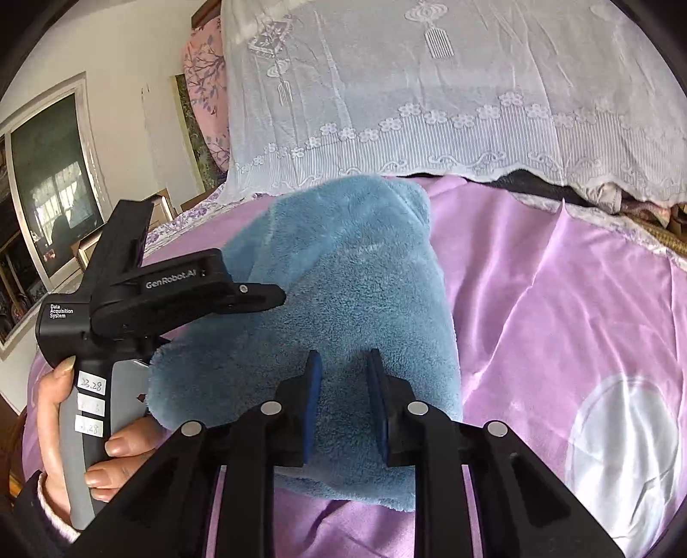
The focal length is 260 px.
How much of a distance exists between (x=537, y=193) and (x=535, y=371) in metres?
0.459

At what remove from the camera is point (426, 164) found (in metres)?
0.521

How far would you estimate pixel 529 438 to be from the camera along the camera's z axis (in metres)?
0.120

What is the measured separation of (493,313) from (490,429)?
17.7cm

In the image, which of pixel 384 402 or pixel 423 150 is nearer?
pixel 384 402

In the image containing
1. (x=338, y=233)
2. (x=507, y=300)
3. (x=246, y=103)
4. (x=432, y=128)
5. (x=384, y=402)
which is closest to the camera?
(x=384, y=402)

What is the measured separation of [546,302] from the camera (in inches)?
8.30

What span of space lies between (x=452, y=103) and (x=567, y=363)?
529 mm

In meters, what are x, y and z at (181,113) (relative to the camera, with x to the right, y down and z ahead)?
(-0.942, -1.032, 1.037)

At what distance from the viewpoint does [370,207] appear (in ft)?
0.573

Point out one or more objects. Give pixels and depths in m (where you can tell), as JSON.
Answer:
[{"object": "window", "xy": [51, 180]}, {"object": "pink bedsheet", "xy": [557, 300], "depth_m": 0.209}, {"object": "blue fleece garment", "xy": [343, 300], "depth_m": 0.135}, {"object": "white lace cover", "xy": [429, 107]}]

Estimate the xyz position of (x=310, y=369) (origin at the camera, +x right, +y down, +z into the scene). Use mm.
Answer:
(-13, 30, 98)

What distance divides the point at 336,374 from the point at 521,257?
279 millimetres

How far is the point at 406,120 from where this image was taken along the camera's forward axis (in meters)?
0.491

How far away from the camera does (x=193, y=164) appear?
1233mm

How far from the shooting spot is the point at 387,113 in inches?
19.69

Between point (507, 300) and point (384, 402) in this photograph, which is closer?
point (384, 402)

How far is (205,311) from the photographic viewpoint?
5.05 inches
